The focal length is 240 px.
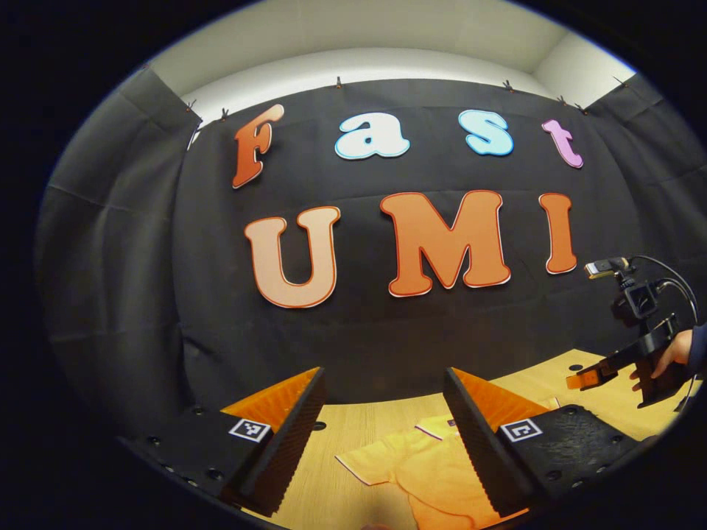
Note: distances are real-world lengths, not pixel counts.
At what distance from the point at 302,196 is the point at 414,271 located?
1.433 ft

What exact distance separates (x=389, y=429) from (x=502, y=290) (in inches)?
22.57

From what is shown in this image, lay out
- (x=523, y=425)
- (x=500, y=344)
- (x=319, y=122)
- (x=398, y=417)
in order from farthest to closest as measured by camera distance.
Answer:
(x=319, y=122), (x=500, y=344), (x=398, y=417), (x=523, y=425)

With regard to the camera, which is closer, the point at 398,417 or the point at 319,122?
the point at 398,417

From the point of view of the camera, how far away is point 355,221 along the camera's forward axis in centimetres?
68.4

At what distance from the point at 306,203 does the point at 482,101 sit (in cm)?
86.3

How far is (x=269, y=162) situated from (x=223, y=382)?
0.89 metres

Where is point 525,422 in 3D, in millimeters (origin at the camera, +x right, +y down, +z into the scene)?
(66, 72, 54)

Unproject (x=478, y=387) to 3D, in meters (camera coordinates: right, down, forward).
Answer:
(0.070, 0.082, 0.106)

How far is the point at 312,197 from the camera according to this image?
706 millimetres

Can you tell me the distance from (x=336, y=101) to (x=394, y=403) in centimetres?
123.8

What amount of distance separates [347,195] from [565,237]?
29.39 inches

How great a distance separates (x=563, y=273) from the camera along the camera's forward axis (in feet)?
1.86

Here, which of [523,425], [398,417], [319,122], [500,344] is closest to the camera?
[523,425]

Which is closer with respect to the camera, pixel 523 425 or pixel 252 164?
pixel 523 425

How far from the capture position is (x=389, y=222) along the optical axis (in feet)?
2.20

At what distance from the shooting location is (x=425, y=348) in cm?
64.6

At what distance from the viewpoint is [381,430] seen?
0.47m

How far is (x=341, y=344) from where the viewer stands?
0.68 metres

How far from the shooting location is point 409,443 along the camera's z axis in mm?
384

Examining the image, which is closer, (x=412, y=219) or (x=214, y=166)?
(x=412, y=219)

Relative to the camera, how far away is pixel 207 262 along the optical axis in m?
0.72

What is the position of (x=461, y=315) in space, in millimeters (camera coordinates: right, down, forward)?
(319, 172, 634)
